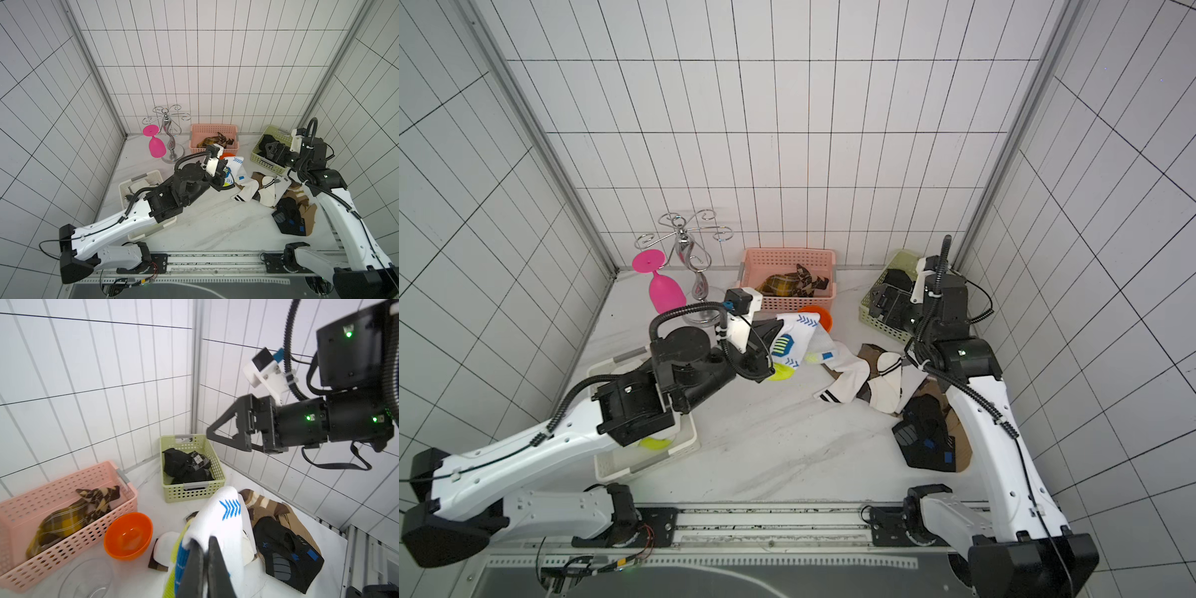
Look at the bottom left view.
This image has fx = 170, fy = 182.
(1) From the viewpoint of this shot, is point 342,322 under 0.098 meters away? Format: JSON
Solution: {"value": false}
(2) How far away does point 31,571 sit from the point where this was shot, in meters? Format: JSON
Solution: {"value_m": 0.349}
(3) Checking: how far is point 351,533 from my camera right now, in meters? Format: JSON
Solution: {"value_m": 0.498}
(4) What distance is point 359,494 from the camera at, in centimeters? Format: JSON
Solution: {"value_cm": 48.7}
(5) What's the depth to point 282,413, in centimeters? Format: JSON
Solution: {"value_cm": 22.0}
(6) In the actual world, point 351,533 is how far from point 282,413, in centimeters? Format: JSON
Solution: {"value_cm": 52.7}
